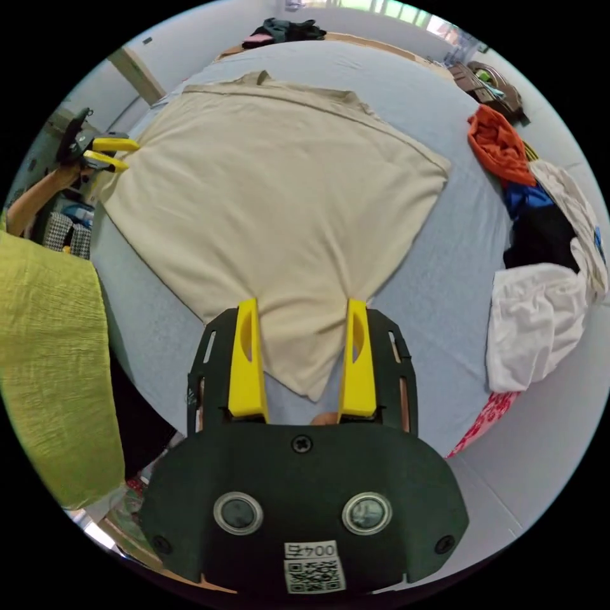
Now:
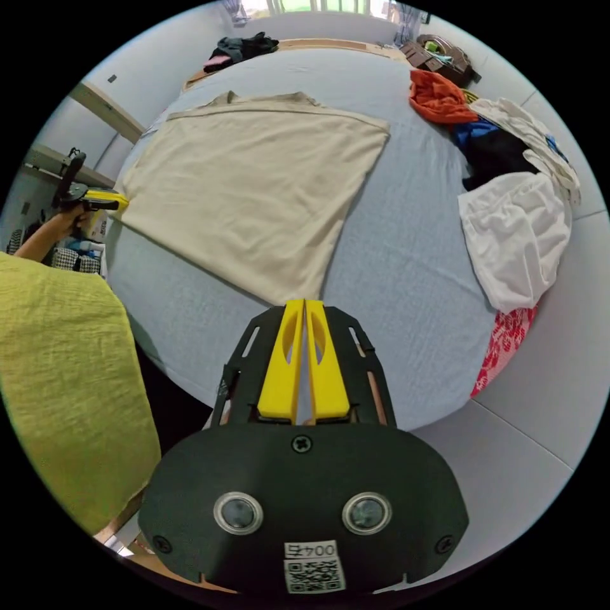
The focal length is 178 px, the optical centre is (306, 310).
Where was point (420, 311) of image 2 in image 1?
[424, 395]
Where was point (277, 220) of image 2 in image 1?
[296, 276]
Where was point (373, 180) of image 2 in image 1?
[420, 241]
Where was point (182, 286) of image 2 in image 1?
[168, 324]
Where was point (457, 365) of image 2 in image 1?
[441, 436]
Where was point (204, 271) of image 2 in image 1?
[197, 314]
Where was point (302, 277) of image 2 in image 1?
[313, 358]
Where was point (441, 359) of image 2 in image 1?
[428, 433]
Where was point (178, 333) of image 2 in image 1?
[164, 374]
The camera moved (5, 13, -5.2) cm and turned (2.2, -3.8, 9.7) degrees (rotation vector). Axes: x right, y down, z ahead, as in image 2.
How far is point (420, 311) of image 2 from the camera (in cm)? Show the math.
In image 1: (424, 395)
Lens distortion: too large to triangulate
Depth ≈ 30.5 cm
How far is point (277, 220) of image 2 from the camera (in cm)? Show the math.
In image 1: (296, 276)
Lens distortion: too large to triangulate
Depth ≈ 30.5 cm
